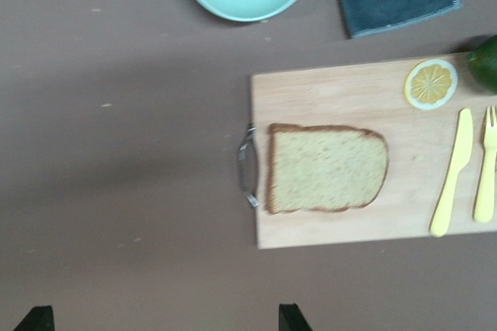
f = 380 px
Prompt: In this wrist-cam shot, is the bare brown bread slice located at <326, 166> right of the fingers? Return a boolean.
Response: True

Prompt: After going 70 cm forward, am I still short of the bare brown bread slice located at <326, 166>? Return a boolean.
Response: False

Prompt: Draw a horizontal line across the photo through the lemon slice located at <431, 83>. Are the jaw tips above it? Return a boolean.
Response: False.

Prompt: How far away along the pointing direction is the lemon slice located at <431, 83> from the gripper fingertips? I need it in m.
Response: 0.287 m from the fingertips.

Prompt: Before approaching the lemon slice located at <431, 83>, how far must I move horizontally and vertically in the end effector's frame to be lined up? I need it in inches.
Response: To line the gripper up with the lemon slice located at <431, 83> in its own frame, it should move 11.4 in right and 5.1 in up.

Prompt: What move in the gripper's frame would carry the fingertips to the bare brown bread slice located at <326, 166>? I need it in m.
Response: Go 0.184 m right, 0.029 m up and 0.322 m forward.

